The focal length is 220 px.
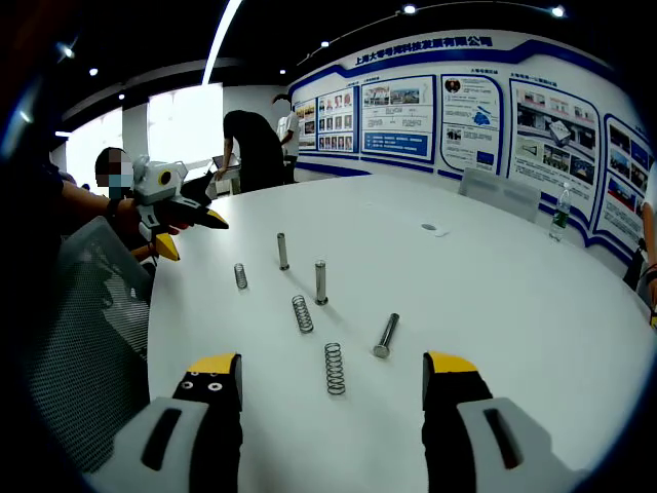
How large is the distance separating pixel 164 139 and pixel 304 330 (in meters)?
4.474

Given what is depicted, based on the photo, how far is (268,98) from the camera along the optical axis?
11.668 ft

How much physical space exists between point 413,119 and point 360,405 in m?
2.512

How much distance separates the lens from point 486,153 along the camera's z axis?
143.7 centimetres

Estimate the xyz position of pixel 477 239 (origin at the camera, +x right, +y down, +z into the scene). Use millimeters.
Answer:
(354, -36, 444)

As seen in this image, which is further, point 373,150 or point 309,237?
point 373,150

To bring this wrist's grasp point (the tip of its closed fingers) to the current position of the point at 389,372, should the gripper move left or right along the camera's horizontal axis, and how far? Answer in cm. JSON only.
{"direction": "right", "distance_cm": 5.0}

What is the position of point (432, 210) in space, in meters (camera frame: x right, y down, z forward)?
(0.319, -0.142, 0.632)

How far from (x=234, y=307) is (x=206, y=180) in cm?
62.7

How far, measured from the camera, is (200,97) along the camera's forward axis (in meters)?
2.711

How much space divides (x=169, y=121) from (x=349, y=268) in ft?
14.685

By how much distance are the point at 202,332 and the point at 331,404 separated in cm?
16.9

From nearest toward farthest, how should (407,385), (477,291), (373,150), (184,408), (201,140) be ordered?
(184,408), (407,385), (477,291), (373,150), (201,140)

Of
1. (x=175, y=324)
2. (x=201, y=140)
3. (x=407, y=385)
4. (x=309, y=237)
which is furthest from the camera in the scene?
(x=201, y=140)

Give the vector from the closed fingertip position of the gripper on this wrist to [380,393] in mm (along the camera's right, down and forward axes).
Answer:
(38, 62, 35)

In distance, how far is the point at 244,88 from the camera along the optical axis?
124.85 inches

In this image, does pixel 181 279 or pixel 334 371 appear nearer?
pixel 334 371

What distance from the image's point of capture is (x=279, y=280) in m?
0.310

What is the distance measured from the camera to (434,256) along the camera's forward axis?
37.4 cm

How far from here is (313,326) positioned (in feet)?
0.775

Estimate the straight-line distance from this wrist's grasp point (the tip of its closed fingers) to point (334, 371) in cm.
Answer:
7.6

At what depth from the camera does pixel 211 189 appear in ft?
6.790

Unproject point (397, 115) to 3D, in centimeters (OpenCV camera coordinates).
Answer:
(74.4, -158.6, 203.7)

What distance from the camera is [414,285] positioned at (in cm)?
30.2

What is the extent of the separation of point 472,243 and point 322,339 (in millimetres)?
407

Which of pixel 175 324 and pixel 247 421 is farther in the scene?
pixel 175 324

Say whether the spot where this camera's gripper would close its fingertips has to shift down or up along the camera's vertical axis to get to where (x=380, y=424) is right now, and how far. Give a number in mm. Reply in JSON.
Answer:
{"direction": "down", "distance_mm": 77}
